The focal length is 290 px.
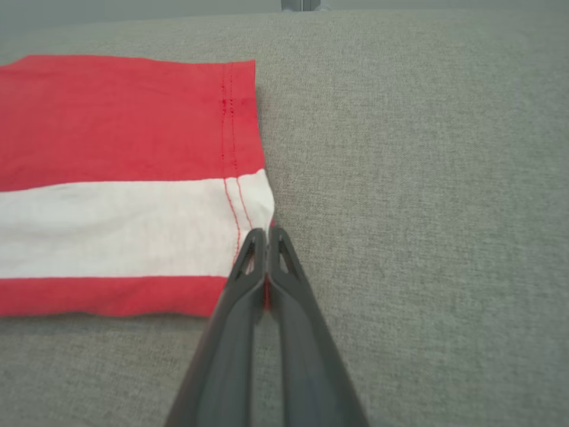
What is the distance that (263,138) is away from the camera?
6.54 inches

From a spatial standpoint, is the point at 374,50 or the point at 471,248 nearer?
the point at 471,248

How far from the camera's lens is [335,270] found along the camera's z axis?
0.12 m

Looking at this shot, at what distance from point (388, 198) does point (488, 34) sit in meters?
0.18

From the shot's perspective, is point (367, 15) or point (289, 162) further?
point (367, 15)

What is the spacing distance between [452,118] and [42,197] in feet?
0.71

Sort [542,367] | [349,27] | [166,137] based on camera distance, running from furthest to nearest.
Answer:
[349,27] → [166,137] → [542,367]

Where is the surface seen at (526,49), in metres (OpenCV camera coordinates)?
(0.166, -0.113, 0.210)

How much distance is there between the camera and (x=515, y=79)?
190mm

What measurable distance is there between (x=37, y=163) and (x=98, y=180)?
40mm

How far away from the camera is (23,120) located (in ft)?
0.52

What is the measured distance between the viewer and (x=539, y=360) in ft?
0.35

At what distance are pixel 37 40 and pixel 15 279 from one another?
0.998 ft

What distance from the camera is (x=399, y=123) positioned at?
0.17 meters

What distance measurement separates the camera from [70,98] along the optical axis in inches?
6.78

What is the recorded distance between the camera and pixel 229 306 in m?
0.07

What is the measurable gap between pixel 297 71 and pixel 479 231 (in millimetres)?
146

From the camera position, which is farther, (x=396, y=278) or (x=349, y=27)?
(x=349, y=27)

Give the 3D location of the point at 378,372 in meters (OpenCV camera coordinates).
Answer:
(0.033, 0.056, 0.105)

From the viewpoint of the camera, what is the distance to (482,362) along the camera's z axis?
0.11 m

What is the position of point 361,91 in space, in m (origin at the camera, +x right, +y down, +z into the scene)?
(0.048, -0.076, 0.186)

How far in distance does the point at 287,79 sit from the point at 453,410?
0.626 ft

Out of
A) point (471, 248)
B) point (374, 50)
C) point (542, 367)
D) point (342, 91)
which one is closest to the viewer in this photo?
point (542, 367)
